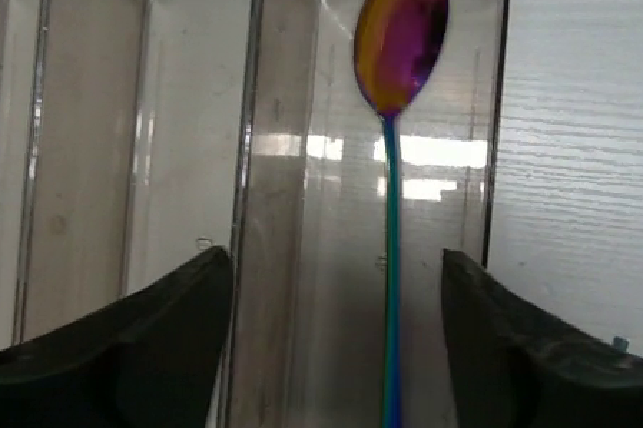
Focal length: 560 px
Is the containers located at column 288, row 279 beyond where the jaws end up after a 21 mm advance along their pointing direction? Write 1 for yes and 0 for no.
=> 1
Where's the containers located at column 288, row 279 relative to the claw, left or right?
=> Left!
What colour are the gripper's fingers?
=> Black
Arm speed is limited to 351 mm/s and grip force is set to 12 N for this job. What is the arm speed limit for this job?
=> The arm speed limit is 351 mm/s.
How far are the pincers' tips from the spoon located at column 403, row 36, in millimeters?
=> The gap is 97 mm.
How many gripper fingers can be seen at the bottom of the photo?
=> There are two gripper fingers.
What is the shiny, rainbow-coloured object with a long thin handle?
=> A metallic spoon
